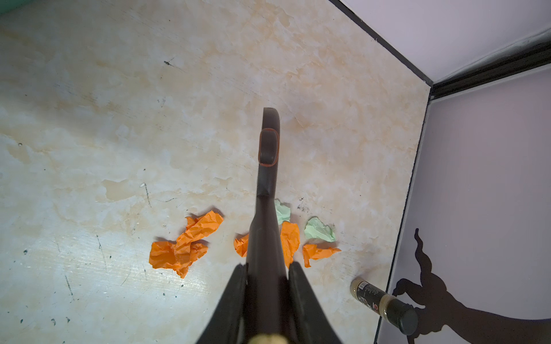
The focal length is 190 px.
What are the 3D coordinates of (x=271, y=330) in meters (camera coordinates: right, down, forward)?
(0.001, 0.049, 0.060)

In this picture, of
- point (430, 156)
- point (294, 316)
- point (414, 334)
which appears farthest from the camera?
point (430, 156)

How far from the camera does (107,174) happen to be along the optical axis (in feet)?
0.885

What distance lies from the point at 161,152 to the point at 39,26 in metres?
0.211

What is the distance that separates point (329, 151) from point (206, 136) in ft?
0.787

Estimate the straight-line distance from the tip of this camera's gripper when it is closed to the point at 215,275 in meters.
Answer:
0.262

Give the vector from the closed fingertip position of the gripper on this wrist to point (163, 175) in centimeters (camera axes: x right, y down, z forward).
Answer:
(-15.7, -3.3, 19.9)

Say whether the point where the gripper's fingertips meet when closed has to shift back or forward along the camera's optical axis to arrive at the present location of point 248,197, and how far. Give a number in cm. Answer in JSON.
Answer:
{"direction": "forward", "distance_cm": 24.1}

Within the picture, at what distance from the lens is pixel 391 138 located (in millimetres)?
457

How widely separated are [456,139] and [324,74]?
1.260 ft

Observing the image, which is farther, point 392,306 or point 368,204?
point 368,204

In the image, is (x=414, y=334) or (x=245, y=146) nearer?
(x=245, y=146)

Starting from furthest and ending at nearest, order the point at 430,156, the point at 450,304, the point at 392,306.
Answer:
1. the point at 430,156
2. the point at 450,304
3. the point at 392,306

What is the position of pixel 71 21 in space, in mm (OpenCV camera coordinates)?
(-269, -183, 265)

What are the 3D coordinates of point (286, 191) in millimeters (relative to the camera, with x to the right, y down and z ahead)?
(35, 48, 360)

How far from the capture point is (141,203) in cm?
28.2

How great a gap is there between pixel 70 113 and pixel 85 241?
16.2cm

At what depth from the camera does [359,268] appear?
407mm

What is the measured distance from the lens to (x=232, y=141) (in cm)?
33.1

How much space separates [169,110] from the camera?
30.1 cm

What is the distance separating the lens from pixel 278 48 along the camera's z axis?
0.369 metres

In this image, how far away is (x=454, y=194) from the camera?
17.53 inches

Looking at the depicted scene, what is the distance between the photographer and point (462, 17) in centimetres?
40.9

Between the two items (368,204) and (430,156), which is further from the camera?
(430,156)

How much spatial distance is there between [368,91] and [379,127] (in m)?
0.080

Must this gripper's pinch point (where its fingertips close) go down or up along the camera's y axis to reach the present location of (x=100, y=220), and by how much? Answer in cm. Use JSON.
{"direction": "down", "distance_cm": 2.3}
